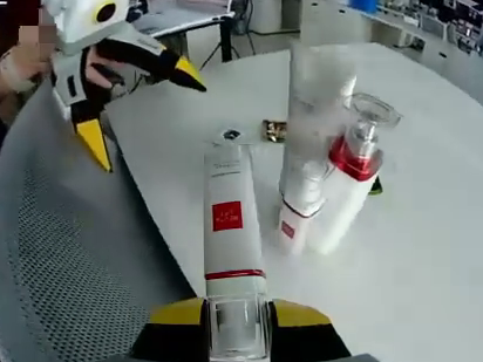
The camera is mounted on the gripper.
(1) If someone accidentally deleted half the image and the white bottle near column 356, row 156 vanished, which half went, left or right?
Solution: right
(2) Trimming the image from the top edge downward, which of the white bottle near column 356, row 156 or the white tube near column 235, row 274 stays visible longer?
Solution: the white tube
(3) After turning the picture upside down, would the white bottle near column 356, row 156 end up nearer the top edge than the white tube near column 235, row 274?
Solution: no
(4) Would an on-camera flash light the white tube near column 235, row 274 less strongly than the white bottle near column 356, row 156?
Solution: no
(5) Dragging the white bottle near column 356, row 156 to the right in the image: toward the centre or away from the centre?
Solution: away from the centre
